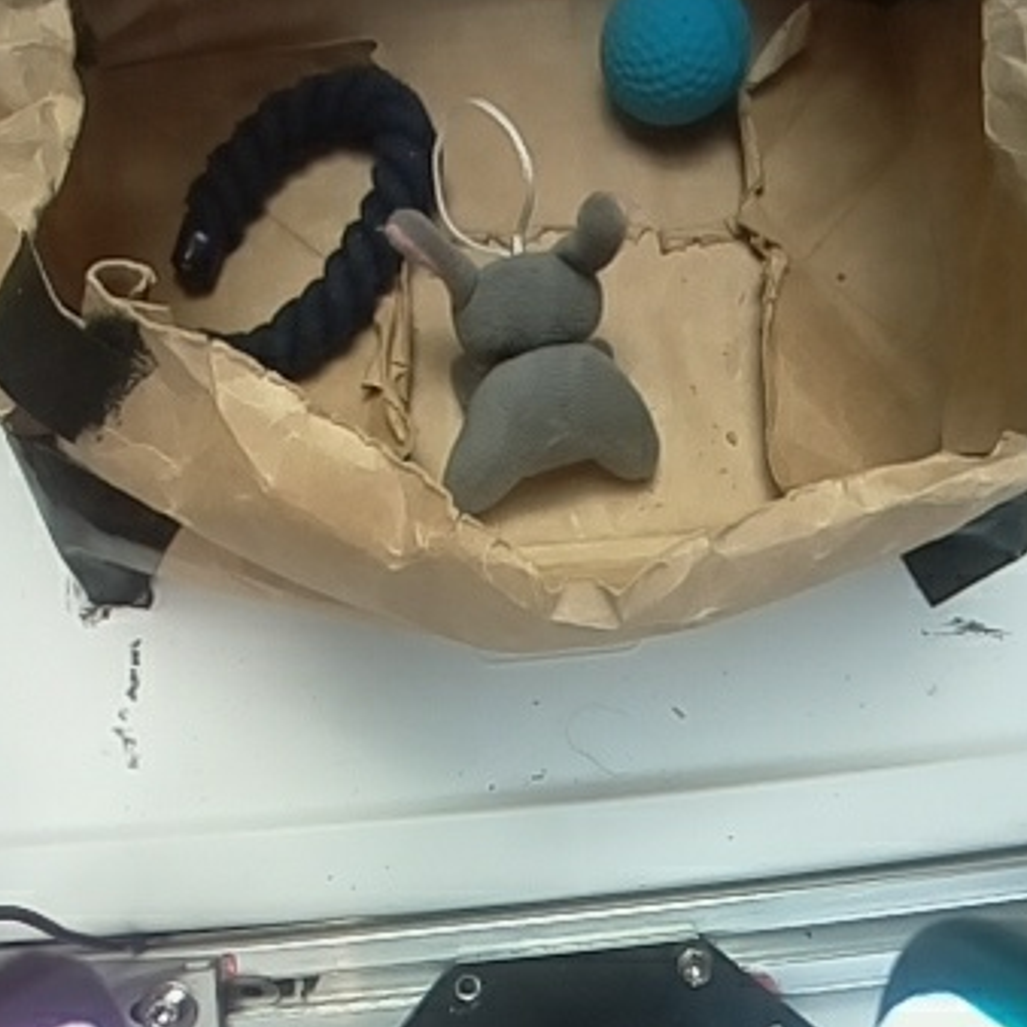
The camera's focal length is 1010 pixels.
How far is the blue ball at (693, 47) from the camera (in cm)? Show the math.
True size ≈ 4.0 cm
Endpoints: (600, 47), (752, 47)
Size in pixels = 752 − 600 = 152 px
Depth = focal length × true size / size in pixels = 1010 × 4.0 / 152 = 26.6 cm
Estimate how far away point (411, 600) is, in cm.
17.5
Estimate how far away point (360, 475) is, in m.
0.16
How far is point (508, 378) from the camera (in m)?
0.25
